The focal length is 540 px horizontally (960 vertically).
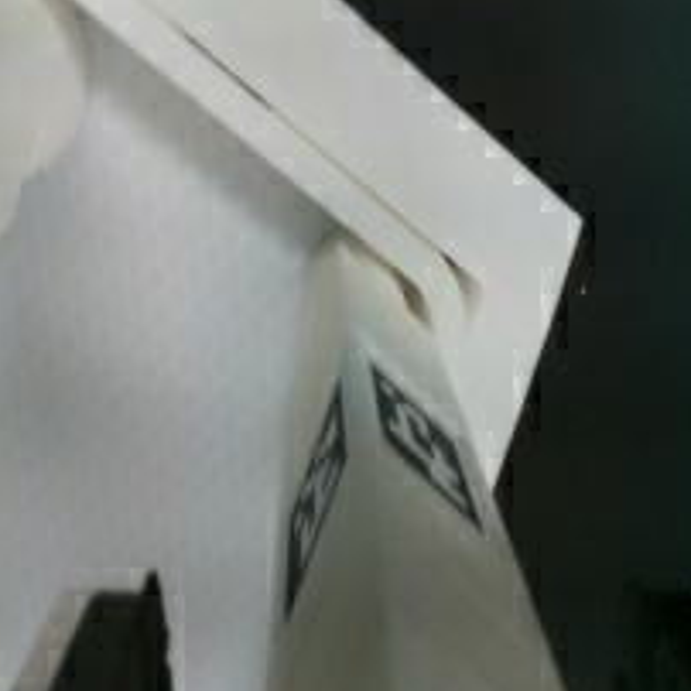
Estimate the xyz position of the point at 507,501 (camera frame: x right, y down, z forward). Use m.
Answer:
(0.058, 0.031, 0.193)

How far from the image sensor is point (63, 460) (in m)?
0.177

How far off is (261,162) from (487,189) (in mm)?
67

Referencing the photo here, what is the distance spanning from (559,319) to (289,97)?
0.334 ft

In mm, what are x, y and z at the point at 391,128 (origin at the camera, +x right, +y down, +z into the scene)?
(12, -31, 138)

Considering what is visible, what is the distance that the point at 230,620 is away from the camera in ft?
0.630

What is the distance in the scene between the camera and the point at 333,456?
0.091 m

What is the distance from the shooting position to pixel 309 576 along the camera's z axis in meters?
0.075

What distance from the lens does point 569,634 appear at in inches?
8.12

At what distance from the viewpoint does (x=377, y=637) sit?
0.191 ft

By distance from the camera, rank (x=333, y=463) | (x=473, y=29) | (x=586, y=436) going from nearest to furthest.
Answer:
1. (x=333, y=463)
2. (x=473, y=29)
3. (x=586, y=436)

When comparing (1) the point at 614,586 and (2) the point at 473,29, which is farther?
(1) the point at 614,586

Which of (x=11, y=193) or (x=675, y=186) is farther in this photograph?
(x=675, y=186)

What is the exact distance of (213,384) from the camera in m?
0.176

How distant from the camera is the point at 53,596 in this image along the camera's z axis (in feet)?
0.608

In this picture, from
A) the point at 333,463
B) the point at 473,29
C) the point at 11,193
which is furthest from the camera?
the point at 473,29

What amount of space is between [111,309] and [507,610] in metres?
0.135

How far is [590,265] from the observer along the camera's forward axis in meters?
0.178

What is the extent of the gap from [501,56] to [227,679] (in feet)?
0.496

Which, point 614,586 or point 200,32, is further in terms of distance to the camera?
point 614,586

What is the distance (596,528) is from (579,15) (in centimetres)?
10.2

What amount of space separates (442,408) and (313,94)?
0.183 ft

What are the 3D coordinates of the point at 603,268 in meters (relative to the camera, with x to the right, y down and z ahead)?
(0.086, -0.014, 0.178)
